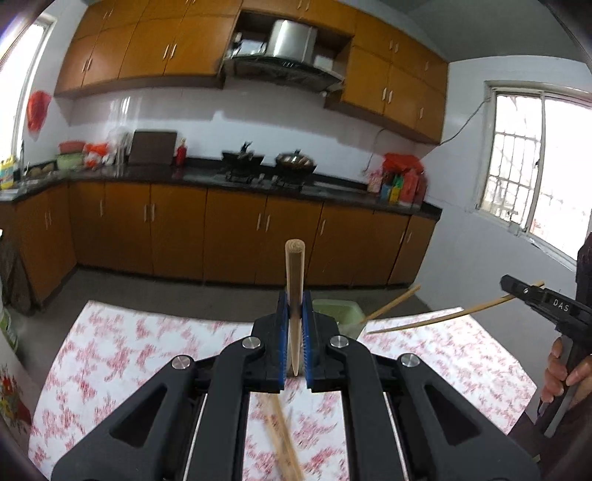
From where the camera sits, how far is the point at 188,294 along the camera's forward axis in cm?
143.6

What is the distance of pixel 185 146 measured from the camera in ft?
5.156

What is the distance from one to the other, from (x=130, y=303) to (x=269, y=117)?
5.746 ft

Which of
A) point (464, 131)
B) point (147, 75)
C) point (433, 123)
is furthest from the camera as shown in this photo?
point (433, 123)

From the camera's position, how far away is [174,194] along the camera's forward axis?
4.072 ft

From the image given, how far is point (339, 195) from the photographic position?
166.1 centimetres

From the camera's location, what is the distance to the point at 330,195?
1587 millimetres

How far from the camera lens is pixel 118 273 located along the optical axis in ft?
4.501

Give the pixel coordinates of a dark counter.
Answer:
(207, 174)

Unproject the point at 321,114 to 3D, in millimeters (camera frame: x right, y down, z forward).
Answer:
(232, -1106, 1780)

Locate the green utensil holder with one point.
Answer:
[339, 315]

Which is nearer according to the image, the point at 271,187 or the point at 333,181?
the point at 271,187

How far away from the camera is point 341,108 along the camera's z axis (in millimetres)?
1643

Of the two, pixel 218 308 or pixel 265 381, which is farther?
pixel 218 308

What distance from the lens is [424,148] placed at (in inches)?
77.01

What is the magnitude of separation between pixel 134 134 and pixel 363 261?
7.186ft

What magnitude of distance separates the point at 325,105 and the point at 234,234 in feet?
4.402

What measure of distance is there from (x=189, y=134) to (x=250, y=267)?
1.197 metres

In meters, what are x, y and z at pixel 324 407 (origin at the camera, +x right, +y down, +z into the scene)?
(0.051, 0.289, 0.317)

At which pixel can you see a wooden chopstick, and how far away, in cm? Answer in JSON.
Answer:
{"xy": [294, 270], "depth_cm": 10.3}
